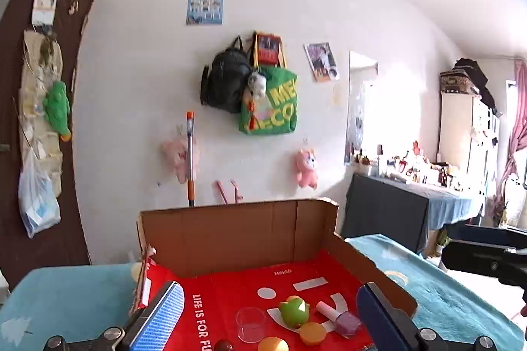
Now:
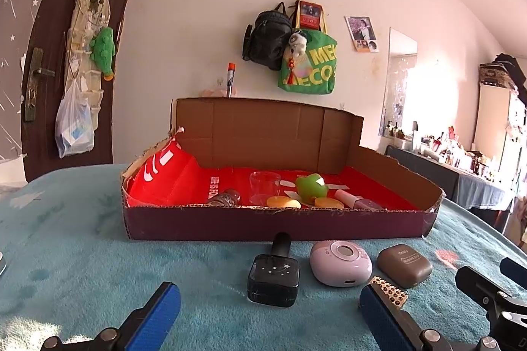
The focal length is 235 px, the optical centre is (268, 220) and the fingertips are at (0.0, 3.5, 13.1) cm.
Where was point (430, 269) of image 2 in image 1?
out of view
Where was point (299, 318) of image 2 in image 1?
out of view
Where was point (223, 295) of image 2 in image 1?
out of view
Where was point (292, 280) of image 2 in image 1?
out of view
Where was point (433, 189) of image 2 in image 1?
[410, 300]
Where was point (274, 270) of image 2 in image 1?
out of view
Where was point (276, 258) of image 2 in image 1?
out of view
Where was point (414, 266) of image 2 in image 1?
out of view
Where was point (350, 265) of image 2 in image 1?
out of view
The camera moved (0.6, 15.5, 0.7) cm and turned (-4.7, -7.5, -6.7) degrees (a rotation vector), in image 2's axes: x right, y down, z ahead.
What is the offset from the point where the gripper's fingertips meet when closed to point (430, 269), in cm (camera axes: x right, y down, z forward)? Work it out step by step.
Same point in image 1: out of view, so can't triangulate
Depth: about 17.9 cm
Right of the camera: about 15.2 cm
Down from the camera: about 4.6 cm
Offset = (right, down, depth) - fingertips = (15.2, 4.6, 17.9) - (0.0, 3.5, 13.1) = (15.2, 1.1, 4.8) cm
If I closed now, would that point be between the fingertips? no
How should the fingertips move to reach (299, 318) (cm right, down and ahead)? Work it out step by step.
Same point in image 1: out of view, so can't triangulate
Depth: about 14.3 cm
Right of the camera: about 2.0 cm
Down from the camera: about 6.4 cm
Offset = (right, down, depth) - fingertips = (2.0, 6.4, 14.3) - (0.0, 3.5, 13.1) = (2.0, 2.9, 1.2) cm
If I closed now, would that point be between the fingertips? no
